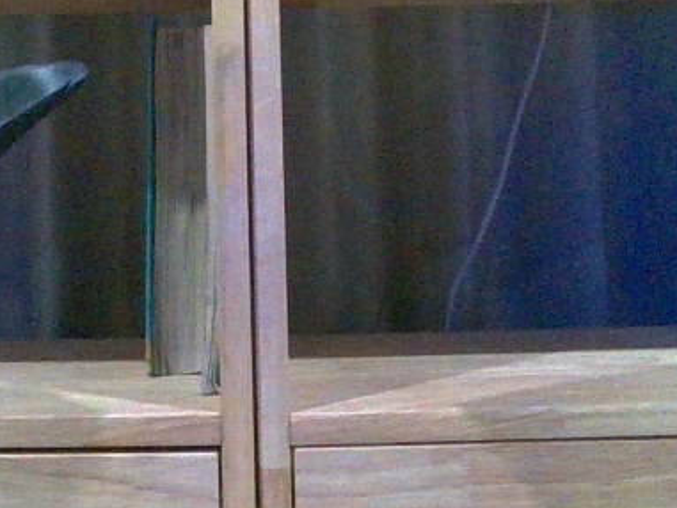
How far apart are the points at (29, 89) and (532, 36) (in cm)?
61.5
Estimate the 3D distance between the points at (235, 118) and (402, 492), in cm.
22.7
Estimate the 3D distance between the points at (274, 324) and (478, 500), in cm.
14.9
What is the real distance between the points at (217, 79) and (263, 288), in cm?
12.5
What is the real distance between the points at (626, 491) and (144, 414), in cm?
27.1
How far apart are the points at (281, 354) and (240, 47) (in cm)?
17.4
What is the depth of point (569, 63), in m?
0.830
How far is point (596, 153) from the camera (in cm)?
85.0
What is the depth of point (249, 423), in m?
0.386
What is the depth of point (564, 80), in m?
0.848
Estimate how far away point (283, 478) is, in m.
0.386
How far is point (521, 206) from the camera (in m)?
0.800
